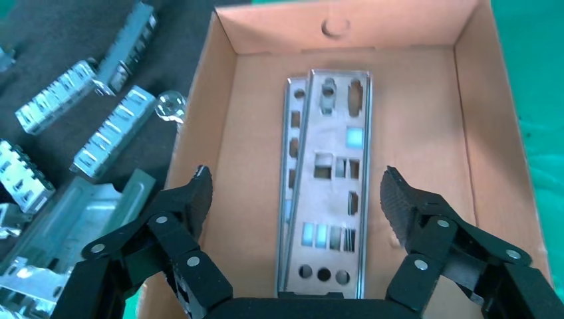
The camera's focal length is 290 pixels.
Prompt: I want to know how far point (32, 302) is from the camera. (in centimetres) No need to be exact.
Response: The camera is 25 centimetres from point (32, 302).

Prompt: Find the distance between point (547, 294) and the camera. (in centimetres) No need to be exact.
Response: I'd say 8 centimetres.

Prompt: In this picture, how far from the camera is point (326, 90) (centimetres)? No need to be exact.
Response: 28 centimetres from the camera.

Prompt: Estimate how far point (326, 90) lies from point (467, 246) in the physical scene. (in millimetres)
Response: I get 199 millimetres.

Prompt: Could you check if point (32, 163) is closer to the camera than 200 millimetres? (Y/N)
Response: N

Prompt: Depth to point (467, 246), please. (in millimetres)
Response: Approximately 106 millimetres.

